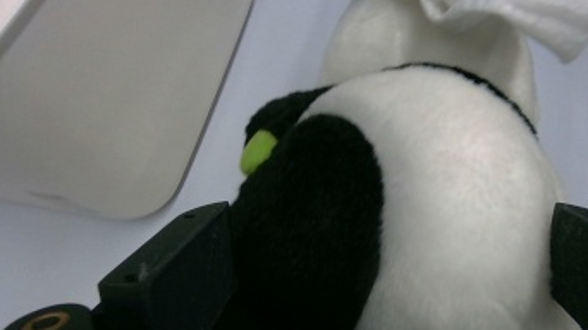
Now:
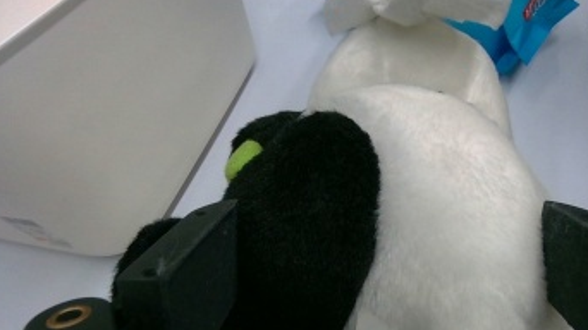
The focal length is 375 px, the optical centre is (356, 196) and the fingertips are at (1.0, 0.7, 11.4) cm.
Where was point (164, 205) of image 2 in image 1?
[179, 168]
